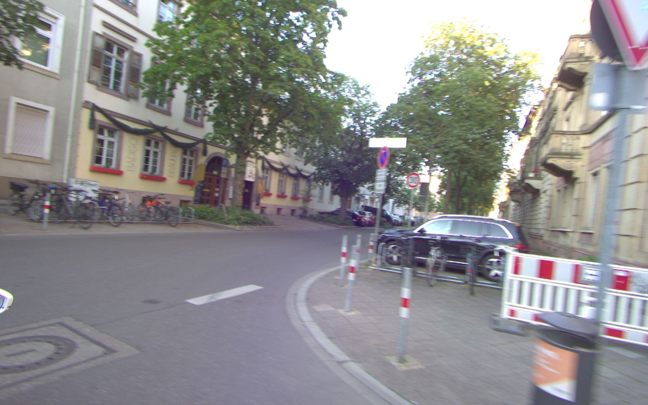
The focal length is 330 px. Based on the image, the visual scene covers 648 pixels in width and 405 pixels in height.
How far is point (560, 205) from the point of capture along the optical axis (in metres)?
16.1

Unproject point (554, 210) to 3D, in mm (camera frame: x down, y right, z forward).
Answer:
(-75, 12015, 17519)

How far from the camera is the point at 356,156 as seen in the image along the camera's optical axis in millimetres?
25817

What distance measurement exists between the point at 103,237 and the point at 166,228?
3.66 metres

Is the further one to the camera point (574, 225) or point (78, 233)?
point (574, 225)

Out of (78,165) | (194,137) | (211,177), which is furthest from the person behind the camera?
(211,177)

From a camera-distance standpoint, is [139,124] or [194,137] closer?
[139,124]

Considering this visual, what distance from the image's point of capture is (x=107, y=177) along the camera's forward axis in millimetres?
16119

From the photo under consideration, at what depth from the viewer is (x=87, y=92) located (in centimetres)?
1493

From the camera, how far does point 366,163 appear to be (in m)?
27.7

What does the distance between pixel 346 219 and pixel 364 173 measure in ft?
13.3

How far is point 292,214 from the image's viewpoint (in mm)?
32374

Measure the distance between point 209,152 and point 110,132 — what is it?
6058 mm

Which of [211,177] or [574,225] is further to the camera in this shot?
[211,177]

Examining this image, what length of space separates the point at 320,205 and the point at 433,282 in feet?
97.3

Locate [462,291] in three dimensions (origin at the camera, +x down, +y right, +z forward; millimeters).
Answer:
(1601, 2854, 6939)

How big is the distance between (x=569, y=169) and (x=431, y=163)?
199 inches

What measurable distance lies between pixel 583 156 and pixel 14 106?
21657 millimetres

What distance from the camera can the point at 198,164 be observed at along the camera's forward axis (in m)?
21.0

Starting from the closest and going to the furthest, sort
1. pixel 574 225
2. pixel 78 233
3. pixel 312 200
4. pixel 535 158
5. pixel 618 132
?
pixel 618 132, pixel 78 233, pixel 574 225, pixel 535 158, pixel 312 200

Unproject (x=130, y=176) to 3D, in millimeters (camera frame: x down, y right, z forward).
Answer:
(-1750, -10029, 17131)

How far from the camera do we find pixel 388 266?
31.4ft

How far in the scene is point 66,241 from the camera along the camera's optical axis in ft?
25.8
